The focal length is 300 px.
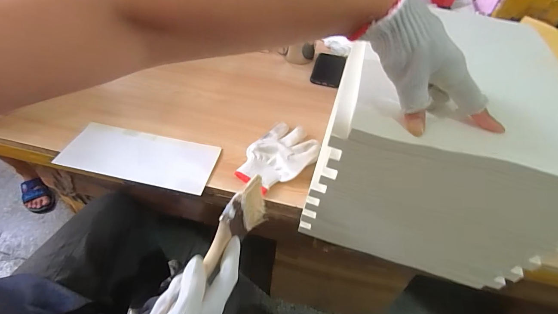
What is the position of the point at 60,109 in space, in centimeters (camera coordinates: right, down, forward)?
(-43.9, -9.6, 60.5)

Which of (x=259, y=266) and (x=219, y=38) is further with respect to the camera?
(x=259, y=266)

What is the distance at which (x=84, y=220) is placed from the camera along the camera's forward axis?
0.598 metres

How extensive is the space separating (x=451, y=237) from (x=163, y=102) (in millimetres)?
571

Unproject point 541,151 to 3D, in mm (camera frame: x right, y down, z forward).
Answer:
(244, -5, 279)

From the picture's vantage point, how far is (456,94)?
0.914 ft

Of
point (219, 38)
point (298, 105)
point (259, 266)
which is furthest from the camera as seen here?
point (259, 266)

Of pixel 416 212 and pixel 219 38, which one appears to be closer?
pixel 219 38

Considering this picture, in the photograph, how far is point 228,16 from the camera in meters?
0.227

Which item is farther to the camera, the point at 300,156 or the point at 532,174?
the point at 300,156

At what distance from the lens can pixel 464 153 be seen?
0.271 meters

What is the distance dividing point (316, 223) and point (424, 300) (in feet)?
3.433

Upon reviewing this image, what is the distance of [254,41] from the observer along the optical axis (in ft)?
0.811

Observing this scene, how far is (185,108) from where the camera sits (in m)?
0.634

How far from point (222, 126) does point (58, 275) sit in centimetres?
39.0

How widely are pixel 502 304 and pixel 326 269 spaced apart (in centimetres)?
64.8

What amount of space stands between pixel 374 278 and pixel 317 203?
0.601m

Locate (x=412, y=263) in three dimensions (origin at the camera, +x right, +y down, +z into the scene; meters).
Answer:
(0.187, 0.148, 0.421)

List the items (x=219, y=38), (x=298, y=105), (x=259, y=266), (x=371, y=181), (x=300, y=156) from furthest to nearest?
1. (x=259, y=266)
2. (x=298, y=105)
3. (x=300, y=156)
4. (x=371, y=181)
5. (x=219, y=38)

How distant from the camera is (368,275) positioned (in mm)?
858

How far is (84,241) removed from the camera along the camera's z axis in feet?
1.853

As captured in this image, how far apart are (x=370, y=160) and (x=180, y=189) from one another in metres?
0.313

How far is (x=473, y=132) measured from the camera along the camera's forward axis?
0.292m
